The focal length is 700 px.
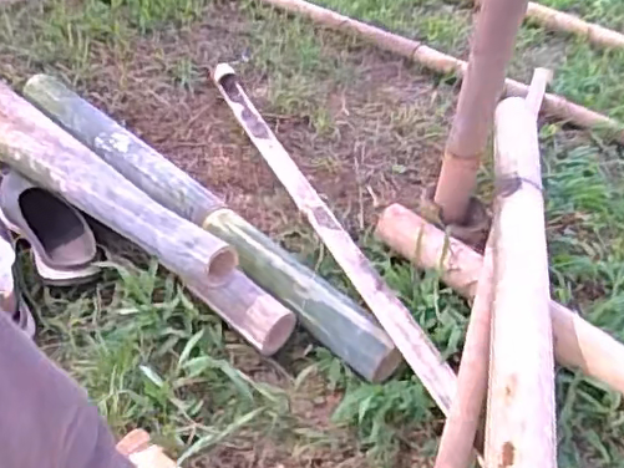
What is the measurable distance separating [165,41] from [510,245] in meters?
0.981

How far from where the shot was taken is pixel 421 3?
76.27 inches

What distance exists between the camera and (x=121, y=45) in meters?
1.438

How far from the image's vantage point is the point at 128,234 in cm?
90.2

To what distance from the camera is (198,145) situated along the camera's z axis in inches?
47.37

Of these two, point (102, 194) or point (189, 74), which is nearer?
point (102, 194)

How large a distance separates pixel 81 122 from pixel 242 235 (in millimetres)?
385

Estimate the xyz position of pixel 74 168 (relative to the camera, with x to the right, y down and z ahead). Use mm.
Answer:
(-331, -91, 956)

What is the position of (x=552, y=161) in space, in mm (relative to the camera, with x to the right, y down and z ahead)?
(435, -132, 1287)

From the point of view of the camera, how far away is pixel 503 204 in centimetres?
93.3

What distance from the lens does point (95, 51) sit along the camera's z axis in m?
1.415

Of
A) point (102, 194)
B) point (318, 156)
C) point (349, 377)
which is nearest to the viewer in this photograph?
point (349, 377)

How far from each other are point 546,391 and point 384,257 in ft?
1.170

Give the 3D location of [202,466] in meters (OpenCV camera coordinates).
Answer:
(-0.121, 0.257, 0.765)

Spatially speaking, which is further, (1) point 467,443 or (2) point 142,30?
(2) point 142,30

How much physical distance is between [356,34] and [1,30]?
0.783 m

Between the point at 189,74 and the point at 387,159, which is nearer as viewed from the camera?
the point at 387,159

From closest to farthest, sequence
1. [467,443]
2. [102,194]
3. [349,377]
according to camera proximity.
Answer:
1. [467,443]
2. [349,377]
3. [102,194]

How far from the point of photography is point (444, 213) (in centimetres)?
99.8

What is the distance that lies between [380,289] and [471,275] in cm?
11.9

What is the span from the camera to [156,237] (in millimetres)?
862

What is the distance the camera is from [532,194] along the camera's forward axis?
0.927m

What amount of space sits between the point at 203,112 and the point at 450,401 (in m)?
0.774
